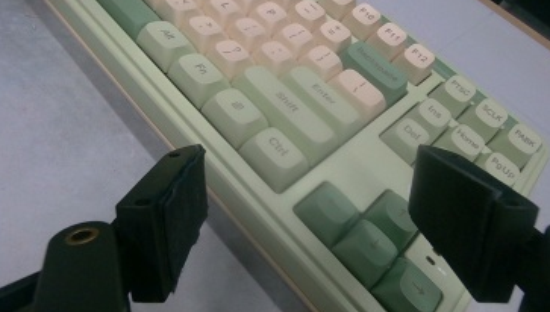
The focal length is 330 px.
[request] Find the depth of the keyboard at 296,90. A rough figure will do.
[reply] 15 centimeters.
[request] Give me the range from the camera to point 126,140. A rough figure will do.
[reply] 14 centimeters.
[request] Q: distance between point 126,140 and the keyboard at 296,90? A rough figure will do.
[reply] 8 centimeters.
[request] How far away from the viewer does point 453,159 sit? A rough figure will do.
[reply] 8 centimeters.
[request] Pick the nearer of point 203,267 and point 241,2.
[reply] Point 203,267.
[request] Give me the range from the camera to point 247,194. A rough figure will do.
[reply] 12 centimeters.
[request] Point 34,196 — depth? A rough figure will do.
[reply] 12 centimeters.
